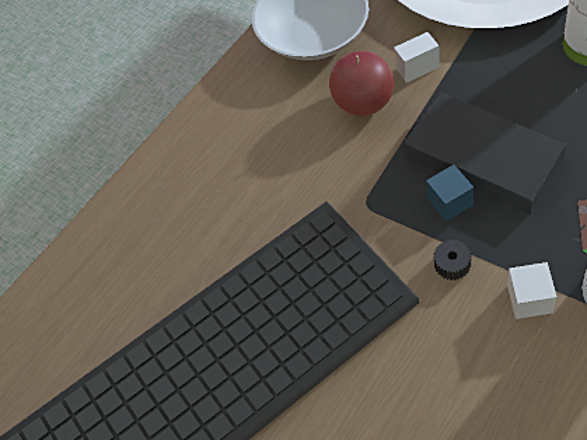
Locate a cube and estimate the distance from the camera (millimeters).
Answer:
(531, 290), 625 millimeters

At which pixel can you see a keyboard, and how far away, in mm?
(140, 426), 651 mm

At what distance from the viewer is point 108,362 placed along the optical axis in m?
0.685

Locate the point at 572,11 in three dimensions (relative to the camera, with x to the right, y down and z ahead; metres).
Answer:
(0.267, -0.200, 0.732)

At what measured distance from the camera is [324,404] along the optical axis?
25.40 inches

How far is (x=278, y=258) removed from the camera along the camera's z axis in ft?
2.303

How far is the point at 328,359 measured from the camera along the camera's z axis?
25.55 inches

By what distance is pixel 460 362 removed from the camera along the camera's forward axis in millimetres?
641

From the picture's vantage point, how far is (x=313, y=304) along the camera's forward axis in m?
0.673

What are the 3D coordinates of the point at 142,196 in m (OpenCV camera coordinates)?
(-0.143, -0.022, 0.783)

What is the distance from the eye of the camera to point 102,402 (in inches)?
26.15

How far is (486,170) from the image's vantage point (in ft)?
2.296
